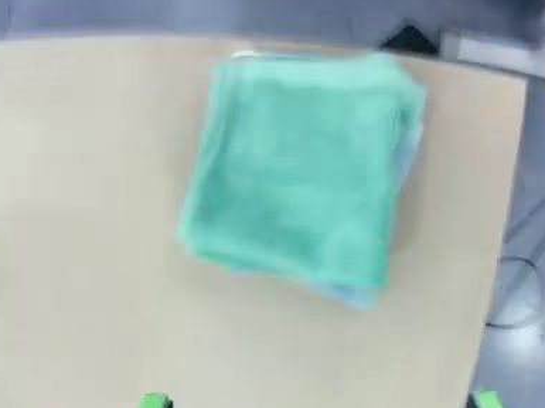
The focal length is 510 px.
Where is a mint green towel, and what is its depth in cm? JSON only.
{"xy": [306, 174], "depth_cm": 38.6}
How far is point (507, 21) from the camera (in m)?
1.152
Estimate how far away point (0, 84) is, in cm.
47.9
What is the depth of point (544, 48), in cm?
101.0
